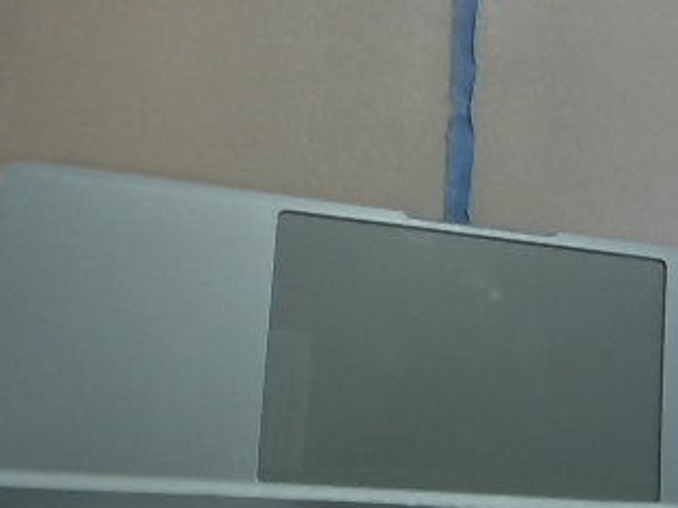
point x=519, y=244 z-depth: 34 cm
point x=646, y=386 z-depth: 34 cm
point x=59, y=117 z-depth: 31 cm
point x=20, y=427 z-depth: 28 cm
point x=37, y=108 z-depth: 31 cm
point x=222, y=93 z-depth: 33 cm
